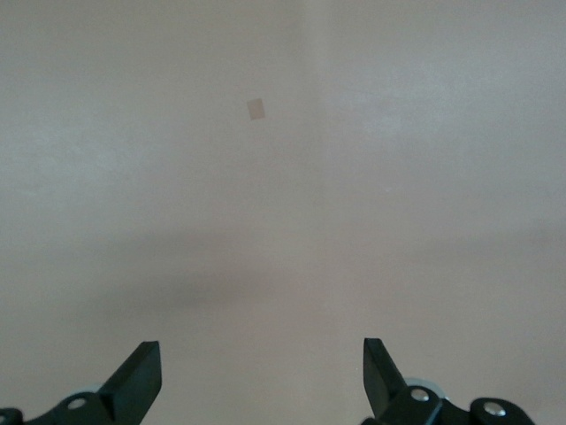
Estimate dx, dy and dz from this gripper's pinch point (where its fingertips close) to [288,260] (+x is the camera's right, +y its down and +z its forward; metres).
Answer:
(0.015, 0.011, 0.406)

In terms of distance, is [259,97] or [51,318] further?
[51,318]

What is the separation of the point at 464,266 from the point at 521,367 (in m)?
0.220

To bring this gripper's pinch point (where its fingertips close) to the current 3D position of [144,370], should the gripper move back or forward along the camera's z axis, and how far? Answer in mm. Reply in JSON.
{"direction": "back", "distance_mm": 31}

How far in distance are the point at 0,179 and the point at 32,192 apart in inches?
2.08

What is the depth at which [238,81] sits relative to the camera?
20.62 inches

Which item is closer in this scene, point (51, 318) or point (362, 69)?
point (362, 69)

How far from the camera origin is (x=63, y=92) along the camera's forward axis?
0.527m

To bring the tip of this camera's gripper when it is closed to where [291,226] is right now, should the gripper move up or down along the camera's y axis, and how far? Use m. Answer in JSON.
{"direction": "up", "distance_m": 0.046}

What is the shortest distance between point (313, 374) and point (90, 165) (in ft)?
1.689

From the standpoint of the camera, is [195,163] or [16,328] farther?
[16,328]

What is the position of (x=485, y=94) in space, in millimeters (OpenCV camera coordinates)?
(310, -189, 525)

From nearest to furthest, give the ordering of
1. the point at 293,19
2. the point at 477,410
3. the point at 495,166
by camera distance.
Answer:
1. the point at 477,410
2. the point at 293,19
3. the point at 495,166

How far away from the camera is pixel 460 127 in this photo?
1.750 feet

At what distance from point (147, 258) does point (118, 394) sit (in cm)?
48.9

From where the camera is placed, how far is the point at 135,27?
1.676ft

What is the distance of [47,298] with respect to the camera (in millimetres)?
582

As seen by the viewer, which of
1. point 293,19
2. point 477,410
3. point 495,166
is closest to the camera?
point 477,410

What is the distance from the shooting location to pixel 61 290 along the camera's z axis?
58.0 centimetres

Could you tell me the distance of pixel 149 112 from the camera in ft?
1.744

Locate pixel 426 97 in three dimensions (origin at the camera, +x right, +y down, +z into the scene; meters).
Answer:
(0.218, -0.183, 0.527)

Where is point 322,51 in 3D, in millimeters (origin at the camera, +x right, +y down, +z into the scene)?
(55, -249, 516)

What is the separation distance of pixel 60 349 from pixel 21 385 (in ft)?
0.336

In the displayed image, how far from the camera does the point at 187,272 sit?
1.885 ft

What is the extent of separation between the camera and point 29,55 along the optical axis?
1.698 feet

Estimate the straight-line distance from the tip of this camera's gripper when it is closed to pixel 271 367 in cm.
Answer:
48.5

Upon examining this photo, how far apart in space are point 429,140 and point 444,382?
427mm
